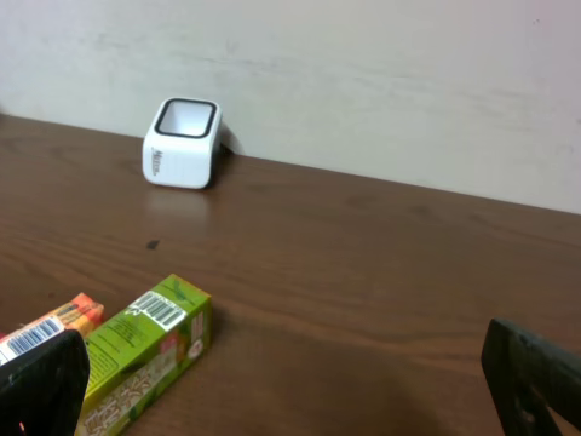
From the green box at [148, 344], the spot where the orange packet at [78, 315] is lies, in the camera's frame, 5 centimeters to the left, 1 centimeter up and 2 centimeters forward.
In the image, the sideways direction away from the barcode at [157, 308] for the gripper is right.
